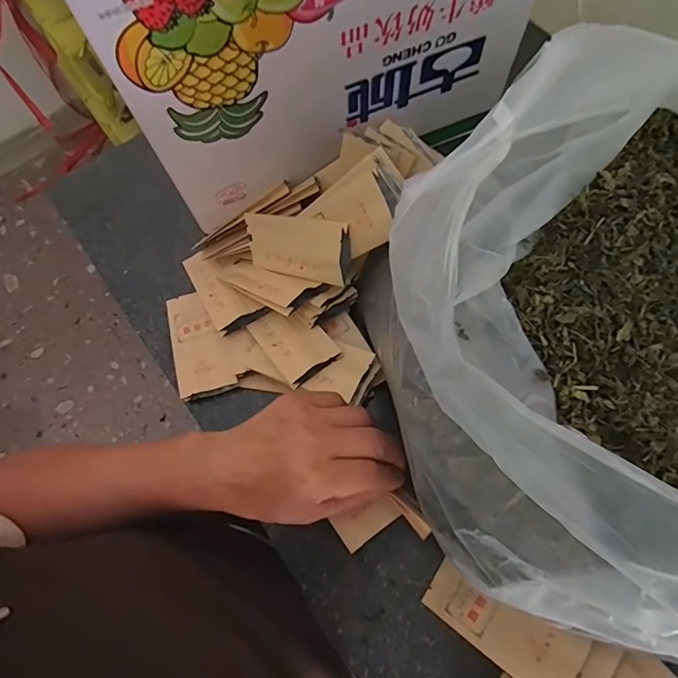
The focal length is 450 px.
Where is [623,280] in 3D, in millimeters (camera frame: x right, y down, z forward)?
(159, -33, 249)

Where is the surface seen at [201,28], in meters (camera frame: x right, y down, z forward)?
(-0.088, -0.200, 0.286)

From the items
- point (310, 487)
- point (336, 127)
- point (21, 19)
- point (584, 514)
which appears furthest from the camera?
point (21, 19)

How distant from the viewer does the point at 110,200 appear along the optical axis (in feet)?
1.624

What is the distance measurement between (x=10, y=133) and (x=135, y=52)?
154.5 cm

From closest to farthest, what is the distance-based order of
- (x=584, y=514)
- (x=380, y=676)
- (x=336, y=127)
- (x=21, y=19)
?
(x=584, y=514) < (x=380, y=676) < (x=336, y=127) < (x=21, y=19)

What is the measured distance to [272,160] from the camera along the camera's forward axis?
1.420 feet

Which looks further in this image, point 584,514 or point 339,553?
point 339,553

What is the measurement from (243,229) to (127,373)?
0.954m

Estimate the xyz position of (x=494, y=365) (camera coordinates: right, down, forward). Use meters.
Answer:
(0.088, 0.015, 0.253)

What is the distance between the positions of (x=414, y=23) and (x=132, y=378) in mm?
1122

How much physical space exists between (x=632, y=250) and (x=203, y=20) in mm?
296

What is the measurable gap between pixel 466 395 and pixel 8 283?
156.8 cm

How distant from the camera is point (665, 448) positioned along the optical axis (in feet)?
0.784

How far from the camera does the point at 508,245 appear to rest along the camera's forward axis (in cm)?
25.8

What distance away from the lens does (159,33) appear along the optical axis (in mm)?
278

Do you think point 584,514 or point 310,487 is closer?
point 584,514

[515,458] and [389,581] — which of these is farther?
[389,581]

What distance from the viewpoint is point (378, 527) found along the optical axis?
0.351 m

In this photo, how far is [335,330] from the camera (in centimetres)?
41.4

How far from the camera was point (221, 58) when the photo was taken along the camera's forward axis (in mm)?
310

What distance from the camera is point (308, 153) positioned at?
437 mm

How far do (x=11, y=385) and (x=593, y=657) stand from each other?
1.455 meters
